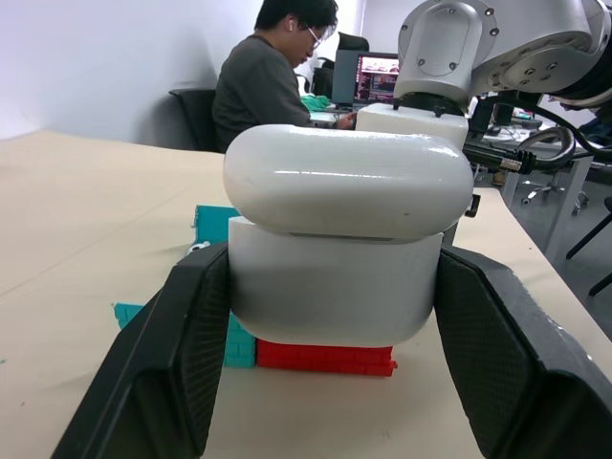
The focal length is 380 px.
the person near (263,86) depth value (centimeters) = 96
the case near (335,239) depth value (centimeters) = 8
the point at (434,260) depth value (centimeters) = 9
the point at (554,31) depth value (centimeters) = 21
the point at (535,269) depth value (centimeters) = 38
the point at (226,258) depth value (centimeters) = 9
